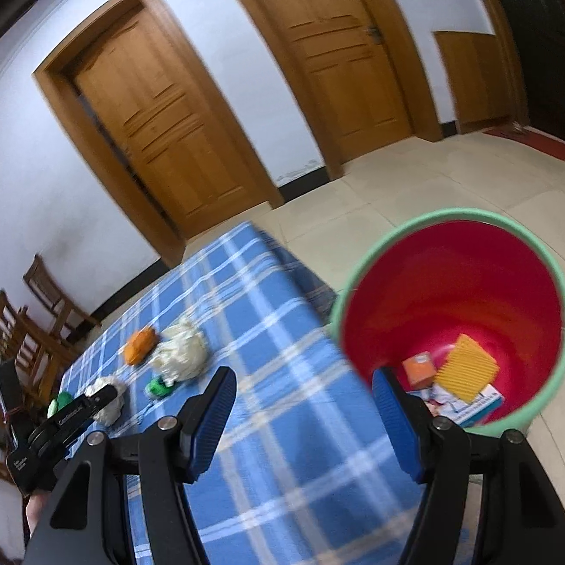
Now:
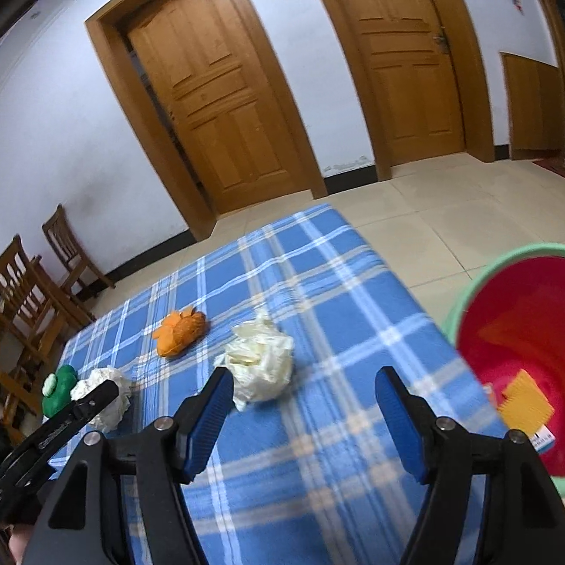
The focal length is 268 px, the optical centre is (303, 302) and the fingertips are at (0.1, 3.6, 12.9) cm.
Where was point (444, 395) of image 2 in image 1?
[303, 358]
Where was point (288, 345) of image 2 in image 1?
[190, 335]
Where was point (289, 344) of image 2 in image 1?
[189, 335]
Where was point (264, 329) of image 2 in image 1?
[184, 329]
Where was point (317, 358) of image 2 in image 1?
[224, 344]
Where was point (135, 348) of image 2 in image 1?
[113, 365]
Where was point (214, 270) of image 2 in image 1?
[164, 294]
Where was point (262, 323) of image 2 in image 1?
[183, 325]
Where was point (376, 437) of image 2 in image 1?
[255, 393]
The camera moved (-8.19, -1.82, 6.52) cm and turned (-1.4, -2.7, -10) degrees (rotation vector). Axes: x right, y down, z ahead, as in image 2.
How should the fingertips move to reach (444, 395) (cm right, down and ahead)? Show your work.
In image 1: (303, 358)
Lens distortion: too large to triangulate
Depth by eye ≈ 13.8 cm
Right of the camera ≈ 8.5 cm
Down from the camera ≈ 5.6 cm
From the fingertips = (right, down, depth) - fingertips = (8.5, 5.6, 13.8) - (0.1, 3.6, 12.9) = (8.4, 2.0, 0.9) cm
If I closed now, would that point be between the fingertips? no
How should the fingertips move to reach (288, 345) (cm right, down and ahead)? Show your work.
In image 1: (190, 335)
Lens distortion: too large to triangulate
Depth by eye ≈ 15.4 cm
Right of the camera = (x - centre x) * depth / focal length = (288 - 303) * 15.4 / 268 = -0.9 cm
Down from the camera = (y - centre y) * depth / focal length = (345 - 302) * 15.4 / 268 = 2.5 cm
From the fingertips = (right, down, depth) - fingertips = (-0.9, 2.5, 15.4) - (0.1, 3.6, 12.9) = (-1.0, -1.1, 2.5) cm
If I closed now, would that point be between the fingertips? no
